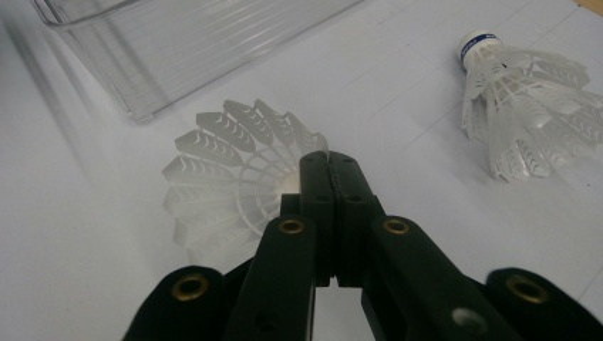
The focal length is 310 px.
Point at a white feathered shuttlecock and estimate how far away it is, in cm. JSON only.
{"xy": [532, 114], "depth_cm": 15.4}
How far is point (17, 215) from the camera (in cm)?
17.7
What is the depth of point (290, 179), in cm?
15.4
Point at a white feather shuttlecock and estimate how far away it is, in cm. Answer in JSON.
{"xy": [233, 171], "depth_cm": 15.0}
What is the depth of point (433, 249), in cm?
6.5
